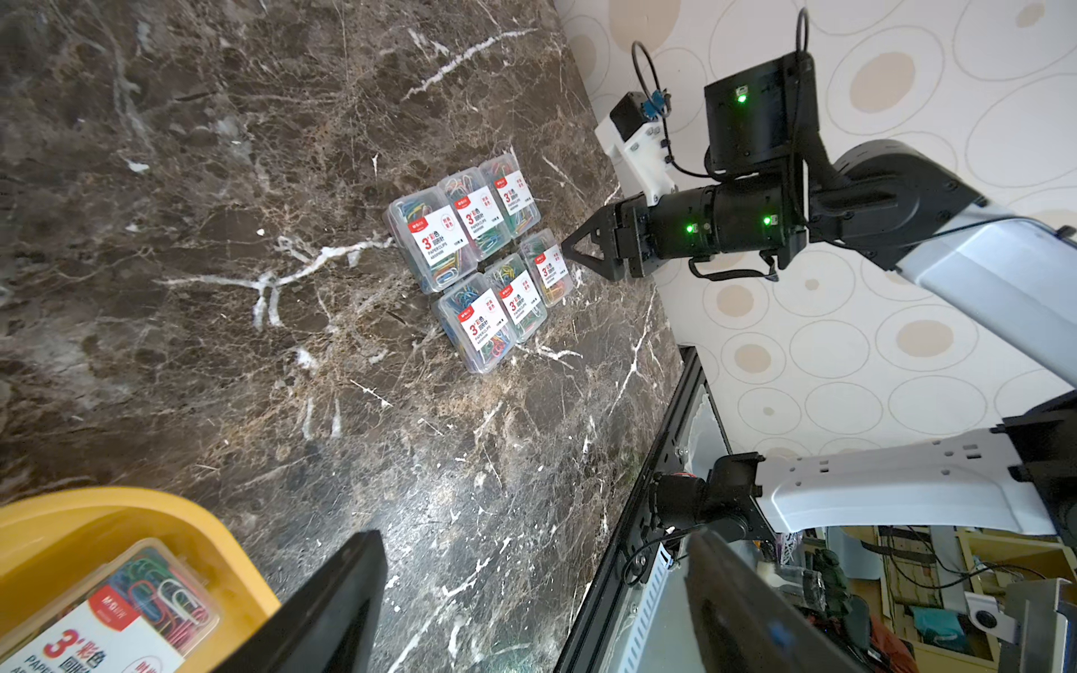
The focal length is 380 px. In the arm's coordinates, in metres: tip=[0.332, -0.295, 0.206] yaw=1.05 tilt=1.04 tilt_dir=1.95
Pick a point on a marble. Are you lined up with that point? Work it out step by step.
Marble: at (230, 363)
Going straight down, the gripper lands at: (297, 492)
Error right in the image ≈ -0.044 m
Error up in the image ≈ 0.067 m
Image right, in the arm's axes = (cos(yaw), sin(yaw)) = (cos(1.05), sin(1.05)) = (0.498, 0.867)
Image up, in the arm's axes = (-sin(yaw), cos(yaw)) = (-0.867, 0.498)
Move = error right × image right + error up × image up = -0.044 × (0.498, 0.867) + 0.067 × (-0.867, 0.498) = (-0.080, -0.005) m
Goal = tip + move = (0.332, -0.295) + (-0.080, -0.005) = (0.252, -0.300) m
Length of the move = √((-0.080)² + (-0.005)²) = 0.080 m
Lined up (within 0.02 m)? 0.080 ≥ 0.02, so no
